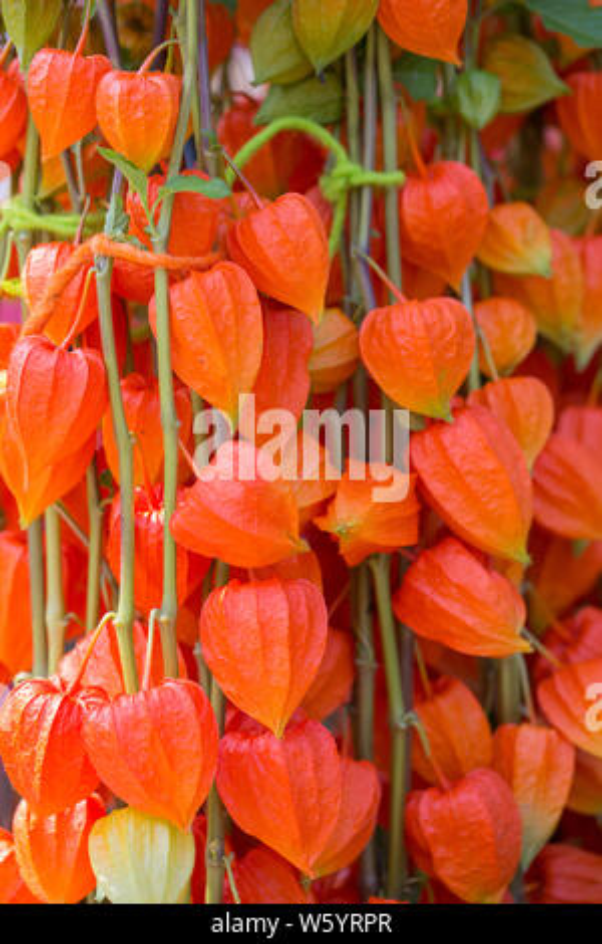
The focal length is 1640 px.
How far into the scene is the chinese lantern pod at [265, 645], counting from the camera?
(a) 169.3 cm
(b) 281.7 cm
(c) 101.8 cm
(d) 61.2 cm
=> (d)
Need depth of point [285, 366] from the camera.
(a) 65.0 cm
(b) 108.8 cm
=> (a)
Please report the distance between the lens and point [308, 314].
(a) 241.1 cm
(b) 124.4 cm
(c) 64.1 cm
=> (c)
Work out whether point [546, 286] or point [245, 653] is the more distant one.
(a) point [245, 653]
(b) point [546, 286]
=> (b)
